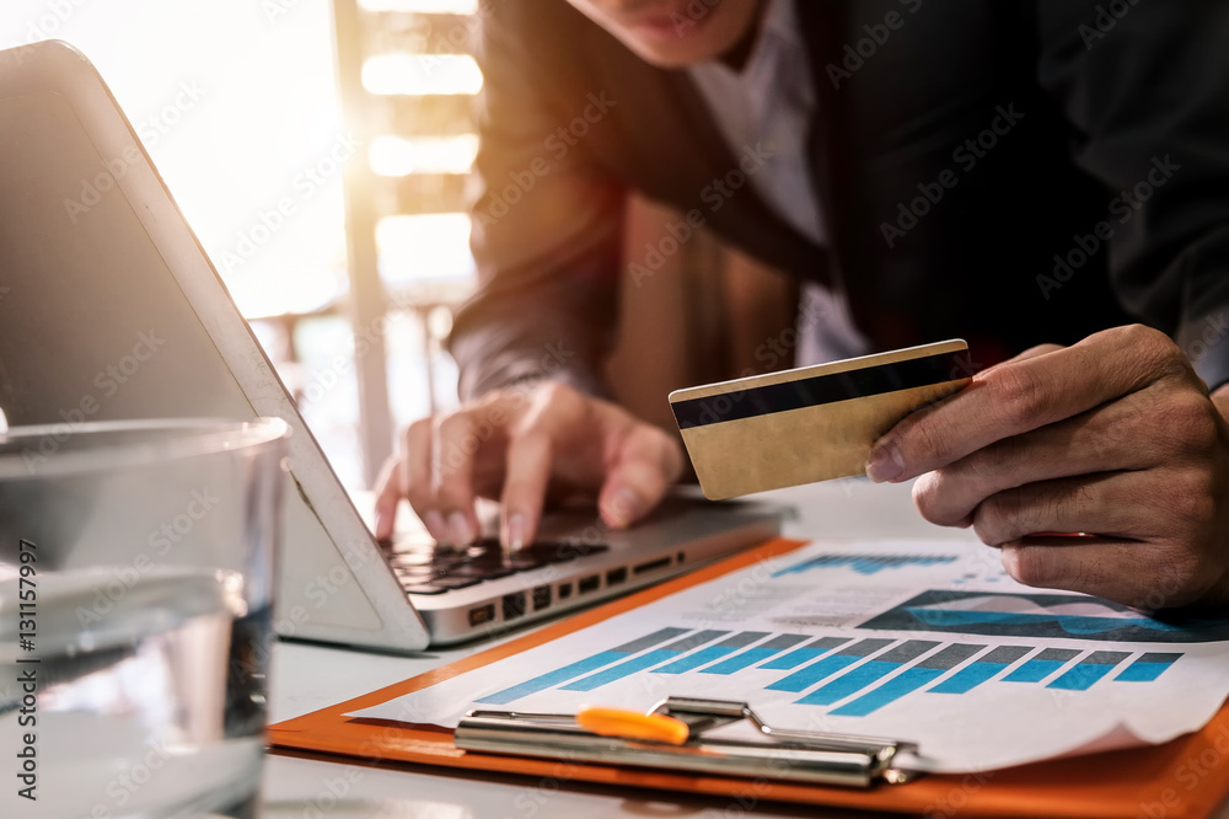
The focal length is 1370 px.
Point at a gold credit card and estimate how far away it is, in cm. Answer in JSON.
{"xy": [808, 416], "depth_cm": 40.5}
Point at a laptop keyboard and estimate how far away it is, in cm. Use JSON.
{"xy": [477, 562], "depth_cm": 52.5}
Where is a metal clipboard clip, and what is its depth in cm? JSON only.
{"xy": [696, 745], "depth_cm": 32.2}
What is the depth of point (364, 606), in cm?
44.1
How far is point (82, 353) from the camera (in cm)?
41.6
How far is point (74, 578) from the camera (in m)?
0.283
